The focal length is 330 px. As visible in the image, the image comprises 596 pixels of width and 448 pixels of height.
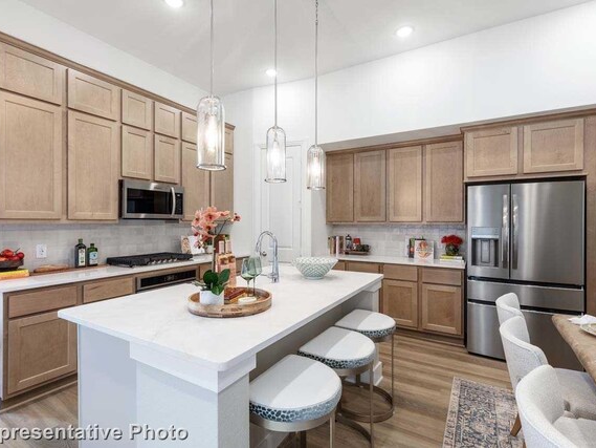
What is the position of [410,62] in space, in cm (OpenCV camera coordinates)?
(123, -177, 360)

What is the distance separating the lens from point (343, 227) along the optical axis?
15.9 ft

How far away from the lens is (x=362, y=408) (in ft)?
7.68

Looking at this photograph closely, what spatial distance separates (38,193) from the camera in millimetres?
2613

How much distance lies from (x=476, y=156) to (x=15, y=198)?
414 cm

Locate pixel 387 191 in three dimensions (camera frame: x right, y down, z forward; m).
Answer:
(1.16, -0.42, 4.27)

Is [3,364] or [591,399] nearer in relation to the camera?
[591,399]

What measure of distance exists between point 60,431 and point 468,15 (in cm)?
455

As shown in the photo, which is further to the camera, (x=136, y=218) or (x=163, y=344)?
(x=136, y=218)

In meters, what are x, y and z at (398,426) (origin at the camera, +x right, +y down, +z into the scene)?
(0.66, 1.32, 2.15)

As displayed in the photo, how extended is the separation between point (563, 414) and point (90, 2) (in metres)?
4.11

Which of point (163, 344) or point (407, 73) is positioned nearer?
point (163, 344)

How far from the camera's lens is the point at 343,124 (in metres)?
4.00

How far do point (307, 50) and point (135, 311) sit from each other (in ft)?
10.4

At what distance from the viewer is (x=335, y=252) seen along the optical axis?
4702 mm

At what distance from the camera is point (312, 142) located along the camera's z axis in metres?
4.18

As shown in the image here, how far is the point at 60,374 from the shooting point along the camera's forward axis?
2.54 meters

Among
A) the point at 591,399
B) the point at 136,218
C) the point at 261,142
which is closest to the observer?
the point at 591,399

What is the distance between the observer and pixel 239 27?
3.14 metres

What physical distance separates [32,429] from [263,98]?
13.5 feet

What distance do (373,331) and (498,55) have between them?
2.92 m

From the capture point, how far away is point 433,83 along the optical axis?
11.4 ft

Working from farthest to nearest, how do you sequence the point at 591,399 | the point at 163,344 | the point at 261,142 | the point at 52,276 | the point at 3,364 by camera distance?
1. the point at 261,142
2. the point at 52,276
3. the point at 3,364
4. the point at 591,399
5. the point at 163,344
